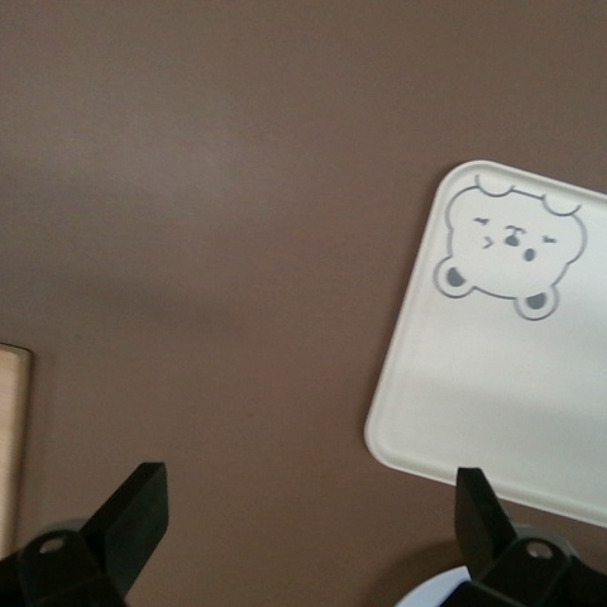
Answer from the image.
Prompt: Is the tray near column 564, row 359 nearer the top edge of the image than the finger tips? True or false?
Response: true

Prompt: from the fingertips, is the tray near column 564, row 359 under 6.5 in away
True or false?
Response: false

